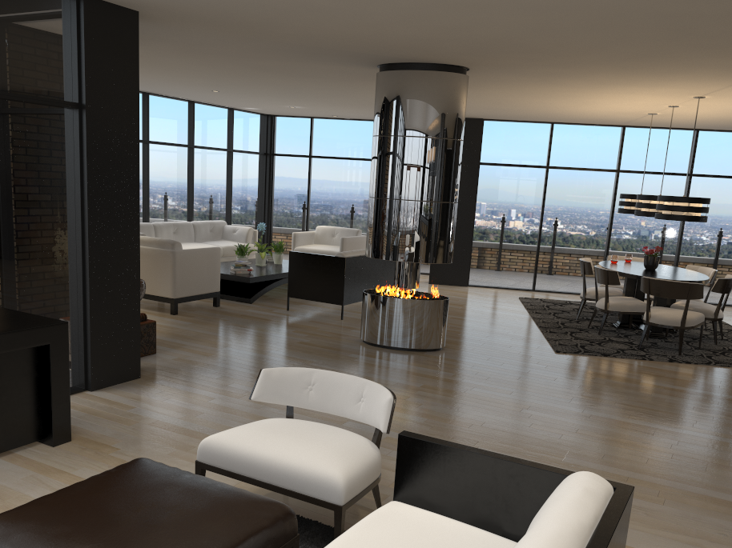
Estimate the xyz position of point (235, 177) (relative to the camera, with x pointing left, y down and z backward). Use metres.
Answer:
(2.32, -1.71, -12.67)

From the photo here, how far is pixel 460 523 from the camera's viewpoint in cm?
240

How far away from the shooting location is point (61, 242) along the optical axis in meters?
4.91

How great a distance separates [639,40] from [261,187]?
902cm

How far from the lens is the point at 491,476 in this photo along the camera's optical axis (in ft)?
7.80

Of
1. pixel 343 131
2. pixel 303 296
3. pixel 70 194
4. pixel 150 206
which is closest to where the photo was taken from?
pixel 70 194

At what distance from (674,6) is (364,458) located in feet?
10.5

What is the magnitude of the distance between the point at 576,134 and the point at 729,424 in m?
7.12

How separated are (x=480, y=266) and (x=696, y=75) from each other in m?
5.79

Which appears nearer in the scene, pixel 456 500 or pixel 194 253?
pixel 456 500

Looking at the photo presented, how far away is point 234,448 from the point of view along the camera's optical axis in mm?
3142

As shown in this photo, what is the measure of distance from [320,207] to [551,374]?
7.69 metres

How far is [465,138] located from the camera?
11.7 m

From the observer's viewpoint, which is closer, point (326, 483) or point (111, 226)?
point (326, 483)

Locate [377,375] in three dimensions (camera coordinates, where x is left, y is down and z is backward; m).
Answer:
(-0.10, 0.88, -6.08)

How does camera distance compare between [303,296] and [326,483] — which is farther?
[303,296]

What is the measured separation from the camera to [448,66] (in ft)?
22.1

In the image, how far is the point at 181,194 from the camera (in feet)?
37.8

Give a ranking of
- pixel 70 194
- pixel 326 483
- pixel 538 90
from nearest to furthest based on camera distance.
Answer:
1. pixel 326 483
2. pixel 70 194
3. pixel 538 90

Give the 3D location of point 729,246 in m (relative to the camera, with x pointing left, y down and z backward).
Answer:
(-5.80, -0.42, -11.50)

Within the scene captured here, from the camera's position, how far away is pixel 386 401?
3.25 metres

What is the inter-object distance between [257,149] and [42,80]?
853 centimetres

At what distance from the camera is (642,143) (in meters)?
11.5
